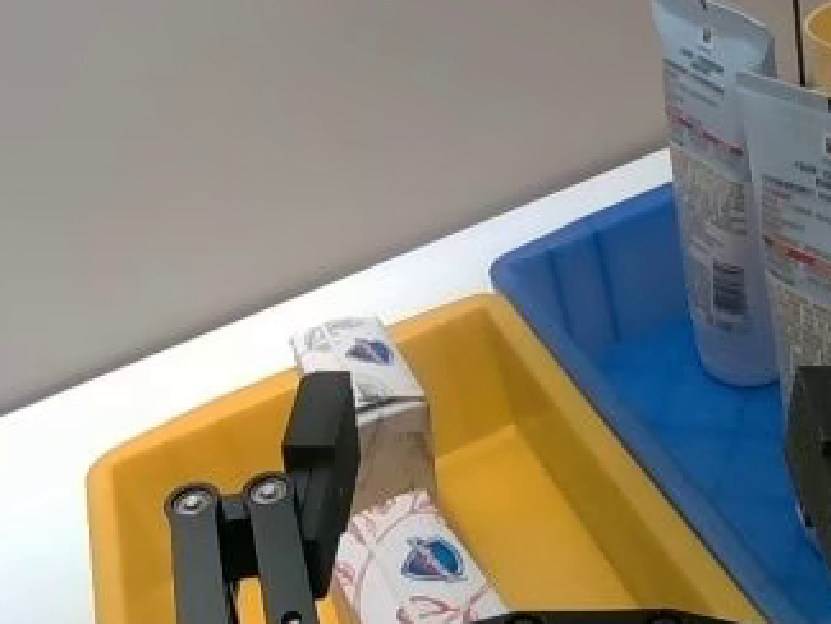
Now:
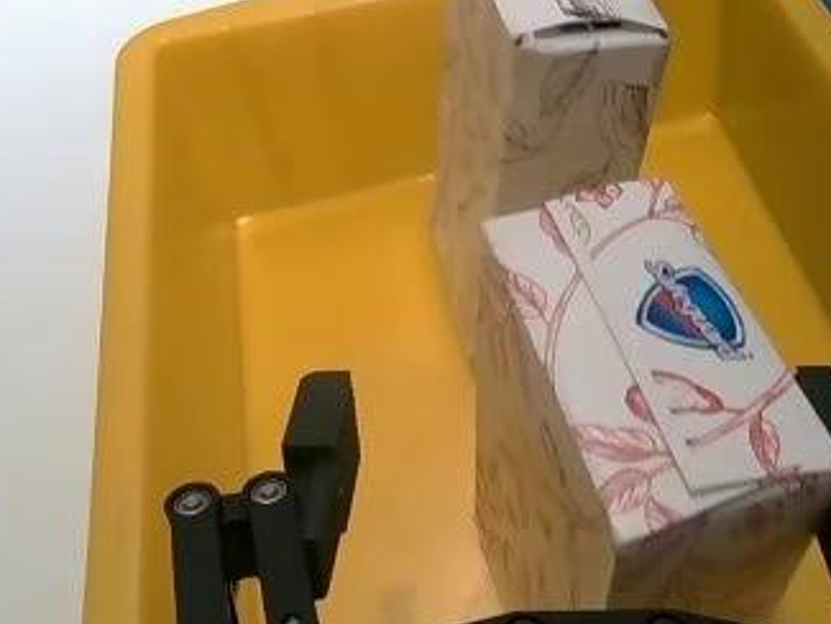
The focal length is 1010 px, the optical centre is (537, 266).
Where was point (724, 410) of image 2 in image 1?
[449, 610]
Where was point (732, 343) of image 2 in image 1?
[455, 573]
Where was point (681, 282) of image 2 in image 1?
[427, 546]
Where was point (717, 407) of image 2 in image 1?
[445, 609]
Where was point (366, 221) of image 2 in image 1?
hidden
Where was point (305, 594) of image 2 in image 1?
on the gripper
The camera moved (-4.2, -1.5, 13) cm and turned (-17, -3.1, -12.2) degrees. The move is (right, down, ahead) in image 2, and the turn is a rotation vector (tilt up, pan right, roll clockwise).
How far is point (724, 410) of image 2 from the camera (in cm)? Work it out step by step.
Same point in image 1: (449, 610)
Lens distortion: small
With the camera's turn undone = (449, 610) rotated by (17, 3.1, 12.2) degrees = (471, 280)
Disparity in x = 471 - 724 = -253 px
Pixels from centre = 471 - 537 = -66 px
Depth = (focal length * move right - pixels from centre * move ahead) / disparity = (1010 * (-4.2) - (-66) * 13) / (-253) = (-4242 - (-858)) / (-253) = -3384 / (-253) = 13.4 cm
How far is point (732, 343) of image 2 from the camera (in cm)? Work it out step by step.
Same point in image 1: (455, 573)
Lens distortion: small
With the camera's turn undone = (455, 573) rotated by (17, 3.1, 12.2) degrees = (483, 249)
Disparity in x = 483 - 732 = -249 px
Pixels from centre = 483 - 537 = -54 px
Depth = (focal length * move right - pixels from centre * move ahead) / disparity = (1010 * (-4.2) - (-54) * 13) / (-249) = (-4242 - (-702)) / (-249) = -3540 / (-249) = 14.2 cm
